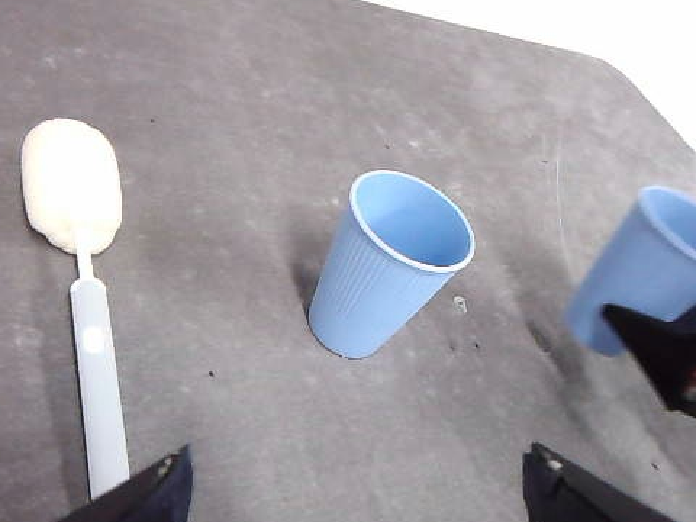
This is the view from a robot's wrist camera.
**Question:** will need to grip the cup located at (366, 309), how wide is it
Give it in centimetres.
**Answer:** ~7.1 cm

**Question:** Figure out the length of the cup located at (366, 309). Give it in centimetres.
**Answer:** ~12.0 cm

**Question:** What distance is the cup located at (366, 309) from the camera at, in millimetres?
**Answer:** ~404 mm

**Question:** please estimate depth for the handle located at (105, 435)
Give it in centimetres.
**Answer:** ~32.7 cm

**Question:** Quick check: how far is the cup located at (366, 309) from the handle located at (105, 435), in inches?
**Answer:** ~6.5 in

